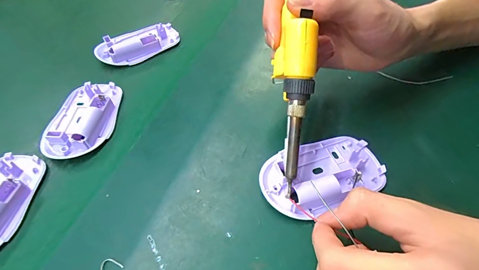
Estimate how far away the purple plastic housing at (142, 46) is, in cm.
34.9
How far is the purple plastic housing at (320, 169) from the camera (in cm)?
23.0
